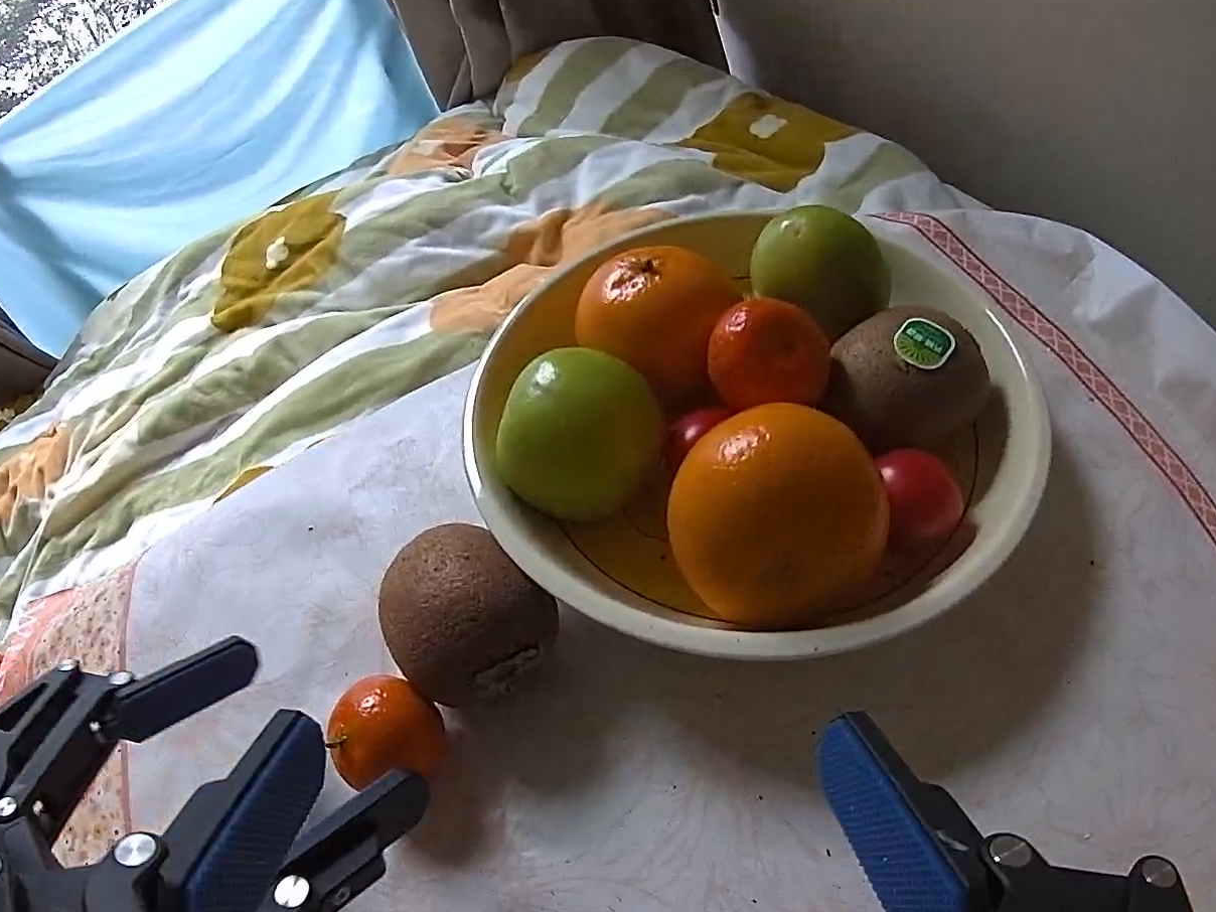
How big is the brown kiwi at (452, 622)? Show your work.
Real size ~ 4.5 cm
Opposite edges: (402, 671), (514, 563)
Size in the image = sqrt((514 - 402)**2 + (671 - 563)**2) = 156 px
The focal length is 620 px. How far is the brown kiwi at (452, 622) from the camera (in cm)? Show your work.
Depth = focal length * real size / size in the image = 620 * 4.5 / 156 = 17.9 cm
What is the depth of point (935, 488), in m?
0.151
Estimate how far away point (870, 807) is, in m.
0.086
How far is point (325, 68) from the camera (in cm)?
94.3
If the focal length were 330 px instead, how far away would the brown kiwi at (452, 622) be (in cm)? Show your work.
Depth = focal length * real size / size in the image = 330 * 4.5 / 156 = 9.5 cm
